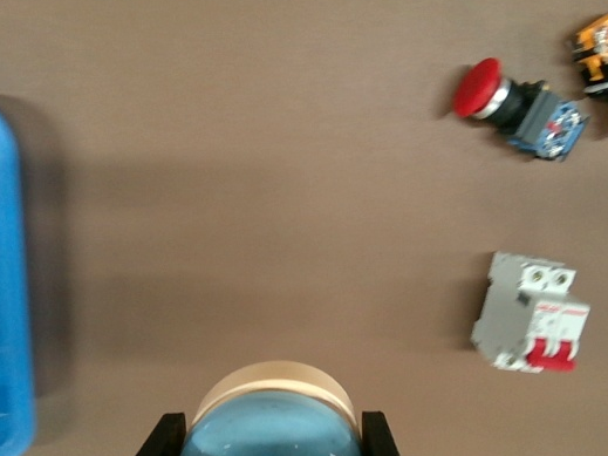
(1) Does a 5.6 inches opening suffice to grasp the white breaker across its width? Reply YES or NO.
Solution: YES
